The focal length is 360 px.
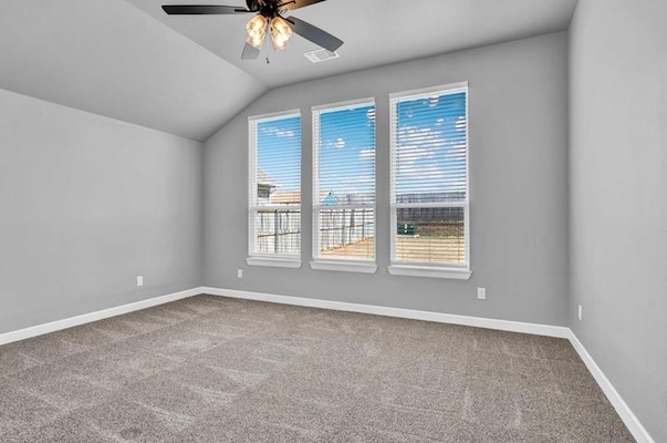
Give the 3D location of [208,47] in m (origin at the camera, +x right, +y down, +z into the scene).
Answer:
(-1.37, -1.92, 3.93)

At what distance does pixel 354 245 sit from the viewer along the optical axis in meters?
4.62

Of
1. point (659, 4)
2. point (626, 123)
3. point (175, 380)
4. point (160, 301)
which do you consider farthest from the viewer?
point (160, 301)

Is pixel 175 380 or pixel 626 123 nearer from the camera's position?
pixel 626 123

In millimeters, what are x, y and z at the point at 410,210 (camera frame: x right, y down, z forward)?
(922, -128, 4300)

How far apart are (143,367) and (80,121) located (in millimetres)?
2899

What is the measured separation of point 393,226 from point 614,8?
9.00 ft

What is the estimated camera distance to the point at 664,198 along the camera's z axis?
5.42ft

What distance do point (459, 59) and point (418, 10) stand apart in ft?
3.40

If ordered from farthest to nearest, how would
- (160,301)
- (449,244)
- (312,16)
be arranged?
1. (160,301)
2. (449,244)
3. (312,16)

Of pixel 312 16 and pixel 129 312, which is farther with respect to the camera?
pixel 129 312

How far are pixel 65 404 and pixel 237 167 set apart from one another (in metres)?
3.68

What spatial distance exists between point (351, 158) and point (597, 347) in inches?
122

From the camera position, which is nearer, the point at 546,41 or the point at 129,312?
the point at 546,41

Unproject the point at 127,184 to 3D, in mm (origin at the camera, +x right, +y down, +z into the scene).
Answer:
(-2631, -476, 4587)

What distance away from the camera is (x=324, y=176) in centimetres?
480

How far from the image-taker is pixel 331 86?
15.4 feet

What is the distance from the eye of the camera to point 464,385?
2.59 meters

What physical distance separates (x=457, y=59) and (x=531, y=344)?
307 centimetres

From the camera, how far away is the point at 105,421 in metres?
2.11

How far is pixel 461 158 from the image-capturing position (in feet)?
13.2

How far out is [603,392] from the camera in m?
2.45

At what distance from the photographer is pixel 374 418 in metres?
2.17
